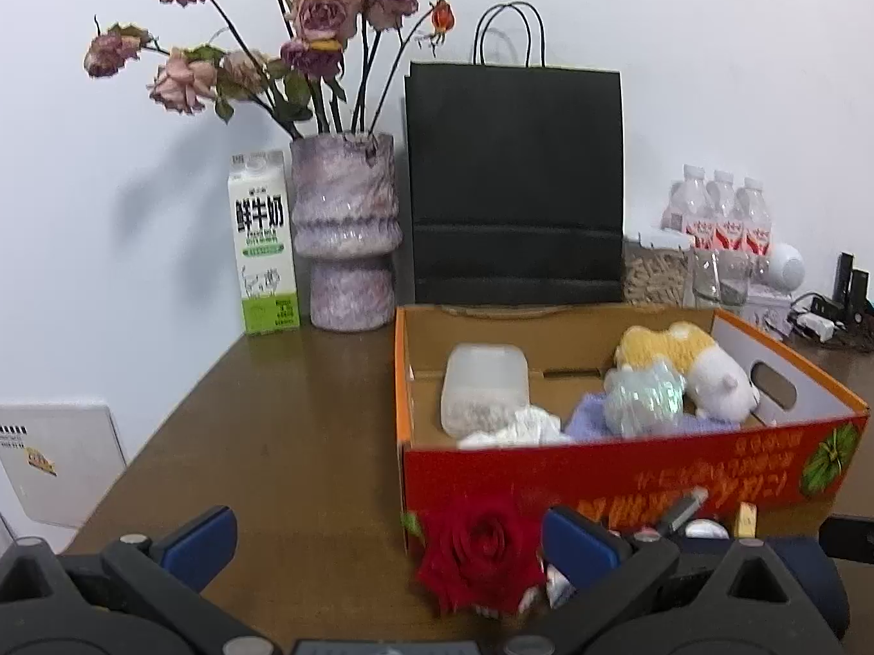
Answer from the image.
The width of the vase near column 344, row 231 is 12.9 cm.
The estimated depth of the vase near column 344, row 231 from the camera is 53.0 cm.
